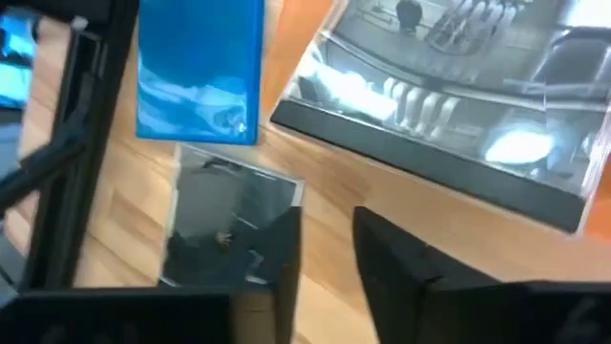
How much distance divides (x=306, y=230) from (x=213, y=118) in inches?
4.64

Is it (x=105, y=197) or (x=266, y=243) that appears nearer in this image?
(x=266, y=243)

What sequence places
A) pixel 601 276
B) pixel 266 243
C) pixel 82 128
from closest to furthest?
pixel 266 243 < pixel 601 276 < pixel 82 128

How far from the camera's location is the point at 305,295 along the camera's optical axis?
8.95 inches

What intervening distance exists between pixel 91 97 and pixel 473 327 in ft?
1.193

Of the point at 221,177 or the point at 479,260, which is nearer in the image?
the point at 479,260

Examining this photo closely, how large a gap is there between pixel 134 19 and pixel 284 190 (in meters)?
0.231

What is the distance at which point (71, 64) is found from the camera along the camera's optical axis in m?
0.316

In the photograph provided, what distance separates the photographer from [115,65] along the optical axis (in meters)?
0.304

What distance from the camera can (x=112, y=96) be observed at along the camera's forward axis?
1.023ft

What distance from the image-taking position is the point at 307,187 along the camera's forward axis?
0.729 ft

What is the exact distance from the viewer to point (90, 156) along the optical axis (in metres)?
0.322

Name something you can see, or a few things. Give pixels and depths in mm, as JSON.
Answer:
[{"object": "orange tray", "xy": [294, 40], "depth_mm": 222}]

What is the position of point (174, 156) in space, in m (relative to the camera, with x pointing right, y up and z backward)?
(-0.118, 0.014, -0.283)

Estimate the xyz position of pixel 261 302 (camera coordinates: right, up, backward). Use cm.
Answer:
(-0.7, -2.0, -4.7)

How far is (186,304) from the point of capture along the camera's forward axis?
3.4 cm

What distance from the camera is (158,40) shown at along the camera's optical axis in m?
0.276

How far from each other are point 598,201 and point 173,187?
0.969ft
